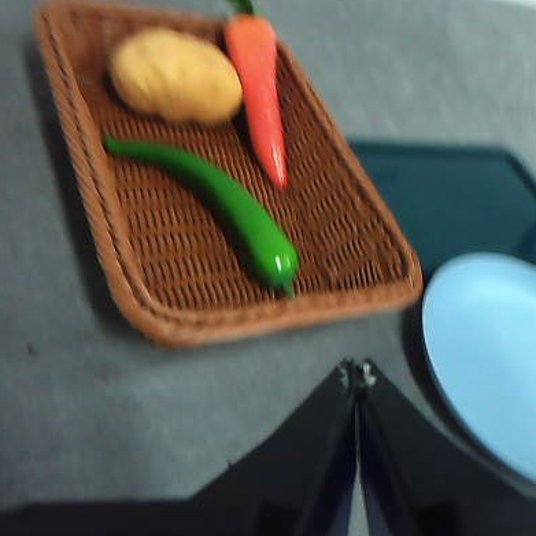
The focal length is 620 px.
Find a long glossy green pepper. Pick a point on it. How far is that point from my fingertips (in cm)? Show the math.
Where the fingertips would meet: at (356, 380), depth ≈ 13.3 cm
Long glossy green pepper: at (241, 213), depth ≈ 40.2 cm
Forward = object depth - fingertip depth = 40.2 - 13.3 = 26.9 cm
Right of the fingertips ≈ -7.4 cm
Down from the fingertips ≈ -5.4 cm
Total distance = √(forward² + right² + down²) = √(26.9² + (-7.4)² + (-5.4)²) = 28.4 cm
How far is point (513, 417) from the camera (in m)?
0.442
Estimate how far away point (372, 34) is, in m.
0.743
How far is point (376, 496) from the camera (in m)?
0.101
